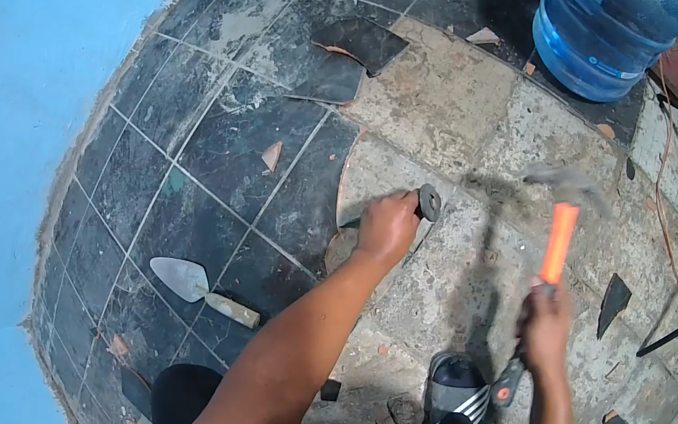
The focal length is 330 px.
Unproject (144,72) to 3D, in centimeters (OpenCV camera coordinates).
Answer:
(-64.7, -48.7, 88.7)

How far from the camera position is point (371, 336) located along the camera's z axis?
0.590 metres

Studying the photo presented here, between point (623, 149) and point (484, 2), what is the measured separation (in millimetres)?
467

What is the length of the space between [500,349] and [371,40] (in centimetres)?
69.7

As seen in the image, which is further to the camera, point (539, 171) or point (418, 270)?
point (418, 270)

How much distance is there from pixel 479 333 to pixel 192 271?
636 millimetres

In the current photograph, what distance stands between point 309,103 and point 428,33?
0.324 meters

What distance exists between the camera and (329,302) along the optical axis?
375 millimetres

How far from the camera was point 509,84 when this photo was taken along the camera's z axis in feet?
1.944

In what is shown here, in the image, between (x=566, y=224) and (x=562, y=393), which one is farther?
(x=566, y=224)

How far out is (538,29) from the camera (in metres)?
0.524

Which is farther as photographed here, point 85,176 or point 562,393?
point 85,176

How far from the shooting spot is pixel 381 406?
1.853 ft

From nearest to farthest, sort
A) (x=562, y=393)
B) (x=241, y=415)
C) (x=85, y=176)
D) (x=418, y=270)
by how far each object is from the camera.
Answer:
(x=241, y=415) → (x=562, y=393) → (x=418, y=270) → (x=85, y=176)

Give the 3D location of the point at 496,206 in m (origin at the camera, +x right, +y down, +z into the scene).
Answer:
(0.300, -0.014, 0.570)

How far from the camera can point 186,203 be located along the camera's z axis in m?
0.744

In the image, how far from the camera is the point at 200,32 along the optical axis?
0.837 m

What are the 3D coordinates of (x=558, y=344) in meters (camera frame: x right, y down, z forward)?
(0.279, 0.159, 0.314)

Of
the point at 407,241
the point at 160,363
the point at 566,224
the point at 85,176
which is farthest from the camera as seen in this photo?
the point at 85,176

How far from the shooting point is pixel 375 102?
65.7 cm

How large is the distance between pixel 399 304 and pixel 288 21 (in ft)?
2.404

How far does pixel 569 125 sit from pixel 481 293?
406 millimetres

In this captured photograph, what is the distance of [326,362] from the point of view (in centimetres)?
33.5
